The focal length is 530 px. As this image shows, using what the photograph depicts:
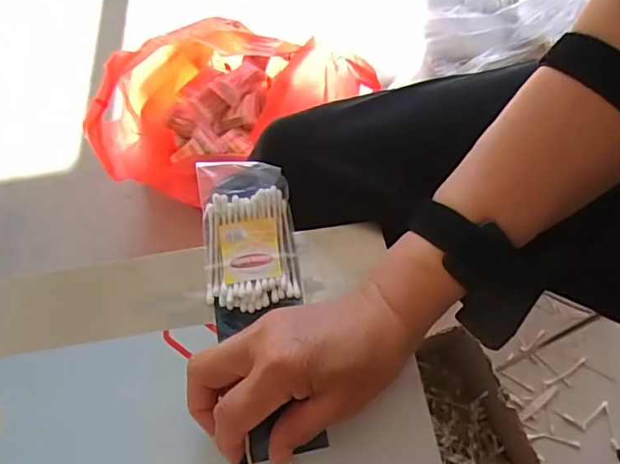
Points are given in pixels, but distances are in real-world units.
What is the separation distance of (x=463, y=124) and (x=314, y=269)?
0.139 metres

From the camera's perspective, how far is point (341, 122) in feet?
1.216

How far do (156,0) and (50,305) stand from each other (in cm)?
129.0

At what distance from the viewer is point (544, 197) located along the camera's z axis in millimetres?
279

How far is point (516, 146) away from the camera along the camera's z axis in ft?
0.928

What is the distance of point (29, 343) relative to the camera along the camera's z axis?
0.346 metres

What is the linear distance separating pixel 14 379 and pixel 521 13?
0.706 m

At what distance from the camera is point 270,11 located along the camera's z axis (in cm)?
161.5

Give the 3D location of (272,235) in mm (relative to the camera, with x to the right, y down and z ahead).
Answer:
(-26, 2, 365)

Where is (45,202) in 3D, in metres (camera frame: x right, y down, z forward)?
(-0.472, -0.052, 0.929)

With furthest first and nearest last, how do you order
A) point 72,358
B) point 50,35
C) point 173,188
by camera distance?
point 50,35, point 173,188, point 72,358

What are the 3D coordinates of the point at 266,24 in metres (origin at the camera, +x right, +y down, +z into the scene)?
(-0.137, -0.657, 1.656)

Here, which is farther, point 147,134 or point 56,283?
point 147,134

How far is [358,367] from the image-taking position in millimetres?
283

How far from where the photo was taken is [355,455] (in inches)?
12.58

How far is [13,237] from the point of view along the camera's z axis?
0.884 m

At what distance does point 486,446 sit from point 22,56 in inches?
65.36

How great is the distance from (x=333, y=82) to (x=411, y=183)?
1.447ft

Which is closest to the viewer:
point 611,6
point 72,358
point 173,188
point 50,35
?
point 611,6

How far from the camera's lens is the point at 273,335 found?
0.286 metres

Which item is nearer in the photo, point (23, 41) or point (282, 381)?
point (282, 381)

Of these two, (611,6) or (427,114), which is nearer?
(611,6)

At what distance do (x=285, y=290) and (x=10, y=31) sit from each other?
1.556 meters
